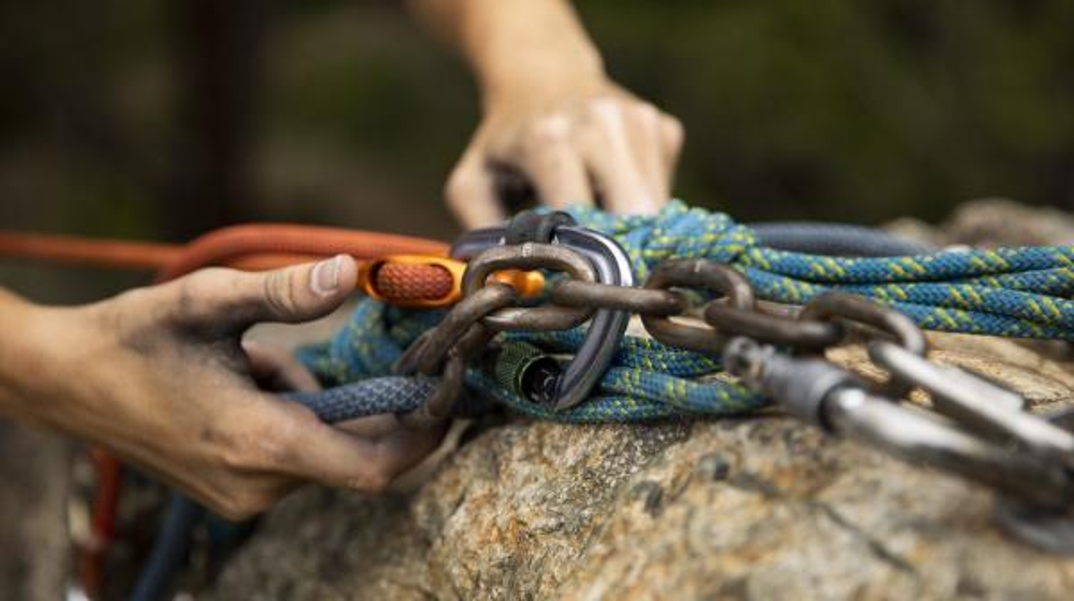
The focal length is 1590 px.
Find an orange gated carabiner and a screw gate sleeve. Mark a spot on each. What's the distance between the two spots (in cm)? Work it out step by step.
Orange gated carabiner: pixel (430, 281), depth ≈ 64.8 cm
Screw gate sleeve: pixel (802, 385), depth ≈ 52.4 cm
Offset across the image ≈ 13.6 cm
Depth offset = 64.8 − 52.4 = 12.4 cm
Straight-line distance = √(offset across the image² + depth offset²) = √(13.6² + 12.4²) = 18.4 cm
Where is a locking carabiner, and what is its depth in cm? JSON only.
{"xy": [602, 319], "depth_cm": 60.1}
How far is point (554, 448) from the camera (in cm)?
65.0
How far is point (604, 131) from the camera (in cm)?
82.9
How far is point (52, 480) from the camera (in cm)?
94.7
